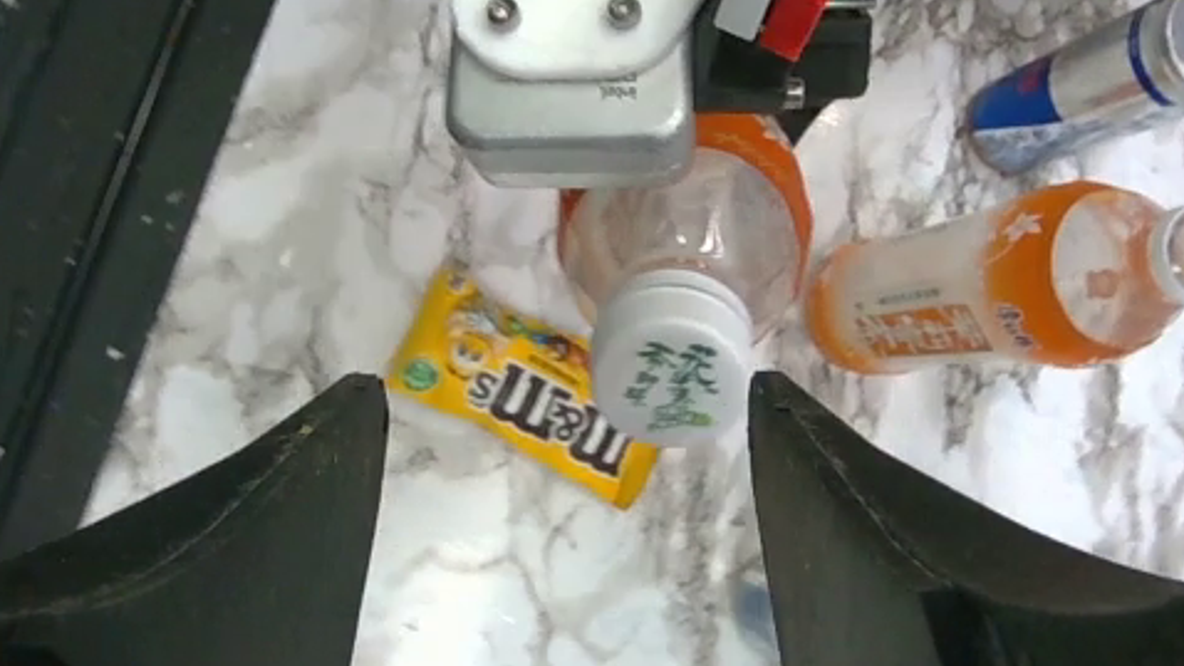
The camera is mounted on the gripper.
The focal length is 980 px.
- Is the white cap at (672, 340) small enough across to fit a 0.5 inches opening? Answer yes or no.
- no
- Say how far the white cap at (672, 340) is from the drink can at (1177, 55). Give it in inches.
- approx. 13.0 inches
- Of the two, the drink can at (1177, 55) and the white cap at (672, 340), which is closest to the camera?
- the white cap
